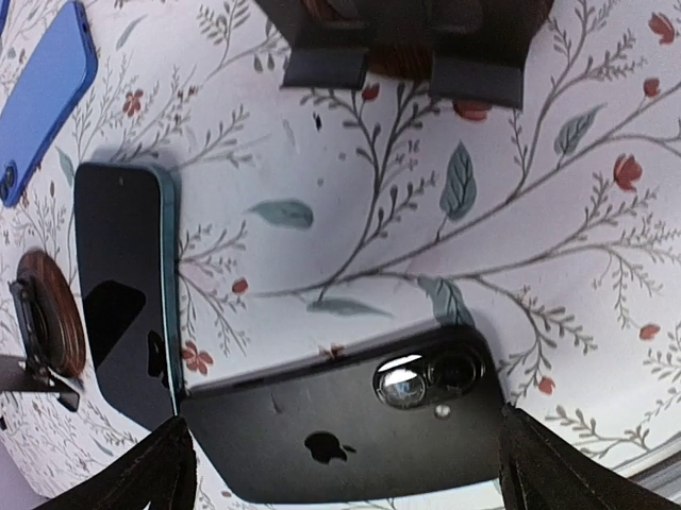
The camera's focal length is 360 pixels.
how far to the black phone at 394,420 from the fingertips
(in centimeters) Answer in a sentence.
The gap between the jaw tips and the black phone at 394,420 is about 3.6 cm.
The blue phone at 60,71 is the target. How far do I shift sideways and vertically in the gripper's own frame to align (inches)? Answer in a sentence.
The alignment correction needed for the blue phone at 60,71 in gripper coordinates is 6.3 in to the left and 4.7 in up.
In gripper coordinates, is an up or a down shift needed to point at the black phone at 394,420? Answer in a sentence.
In gripper coordinates, pointing straight at the black phone at 394,420 requires the gripper to move down.
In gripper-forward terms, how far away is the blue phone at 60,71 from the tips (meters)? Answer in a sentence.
Ignoring sideways offset, the blue phone at 60,71 is ahead of the fingertips along the gripper's pointing direction by 0.113 m.
